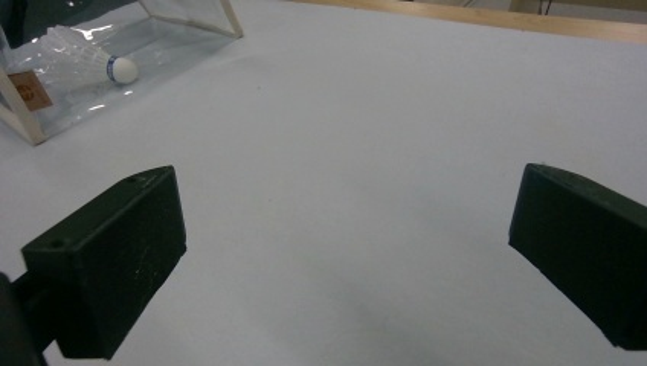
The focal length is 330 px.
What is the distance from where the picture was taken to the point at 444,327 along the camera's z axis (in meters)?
0.148

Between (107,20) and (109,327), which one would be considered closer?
(109,327)

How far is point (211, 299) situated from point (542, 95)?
0.277 m

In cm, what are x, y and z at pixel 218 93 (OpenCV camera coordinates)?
(-10.1, -8.7, 32.2)

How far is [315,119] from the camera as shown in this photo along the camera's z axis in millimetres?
274

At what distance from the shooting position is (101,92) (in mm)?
352

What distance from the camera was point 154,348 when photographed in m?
0.158

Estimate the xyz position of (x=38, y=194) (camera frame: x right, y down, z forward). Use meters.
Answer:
(-0.214, 0.009, 0.248)

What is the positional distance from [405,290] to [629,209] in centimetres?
11.0

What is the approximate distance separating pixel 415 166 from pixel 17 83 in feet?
1.063

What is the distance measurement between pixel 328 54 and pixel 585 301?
328 millimetres

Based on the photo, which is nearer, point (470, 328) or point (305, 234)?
point (470, 328)

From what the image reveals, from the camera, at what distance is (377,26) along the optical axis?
386 millimetres

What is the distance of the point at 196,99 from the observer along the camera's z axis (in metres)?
0.320

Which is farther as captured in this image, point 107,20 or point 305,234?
point 107,20

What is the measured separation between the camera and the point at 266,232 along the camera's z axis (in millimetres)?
199

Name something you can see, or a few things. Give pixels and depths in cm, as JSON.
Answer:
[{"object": "small brown label", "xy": [25, 90], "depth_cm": 27.6}]

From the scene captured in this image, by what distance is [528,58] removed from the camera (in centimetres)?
29.7
